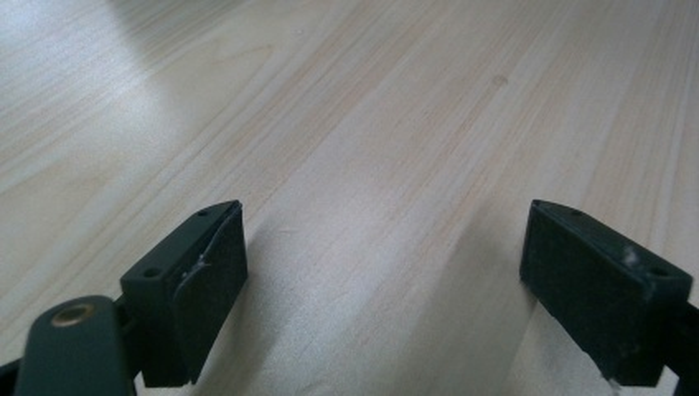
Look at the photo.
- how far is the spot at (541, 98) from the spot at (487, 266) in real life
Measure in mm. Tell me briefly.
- Roughly 75 mm.
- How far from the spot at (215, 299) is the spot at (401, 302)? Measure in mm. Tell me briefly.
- Looks like 52 mm.
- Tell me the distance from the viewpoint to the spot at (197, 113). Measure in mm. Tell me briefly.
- About 135 mm from the camera.
